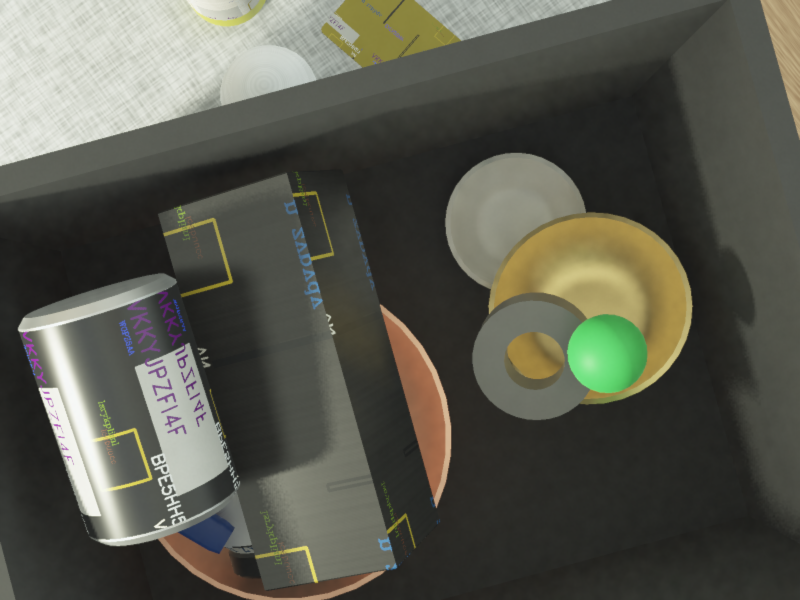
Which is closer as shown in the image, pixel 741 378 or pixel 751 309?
pixel 751 309

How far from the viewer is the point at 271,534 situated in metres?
0.562

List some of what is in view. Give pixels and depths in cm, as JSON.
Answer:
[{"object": "bowl", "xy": [504, 209], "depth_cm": 72.3}, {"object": "box", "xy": [302, 377], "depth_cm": 54.6}]

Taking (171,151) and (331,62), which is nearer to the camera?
(171,151)

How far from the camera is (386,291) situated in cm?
72.6

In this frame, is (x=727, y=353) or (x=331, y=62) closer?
(x=727, y=353)

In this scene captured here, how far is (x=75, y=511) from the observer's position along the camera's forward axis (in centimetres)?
61.9

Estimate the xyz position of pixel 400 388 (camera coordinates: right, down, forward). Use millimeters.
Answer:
(0, 46, 602)

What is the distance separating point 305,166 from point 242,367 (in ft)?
0.492

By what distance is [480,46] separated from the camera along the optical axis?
1.677ft

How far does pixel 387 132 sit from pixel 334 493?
0.644ft

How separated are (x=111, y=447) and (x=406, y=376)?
233mm

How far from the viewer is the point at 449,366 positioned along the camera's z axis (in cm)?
72.5

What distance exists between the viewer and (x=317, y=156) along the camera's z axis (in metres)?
0.634

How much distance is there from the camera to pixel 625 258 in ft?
2.199

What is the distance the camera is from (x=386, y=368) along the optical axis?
0.591m

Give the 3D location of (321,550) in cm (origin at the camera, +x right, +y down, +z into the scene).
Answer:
(-3.8, 12.1, 55.4)

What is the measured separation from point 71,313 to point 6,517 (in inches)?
4.02
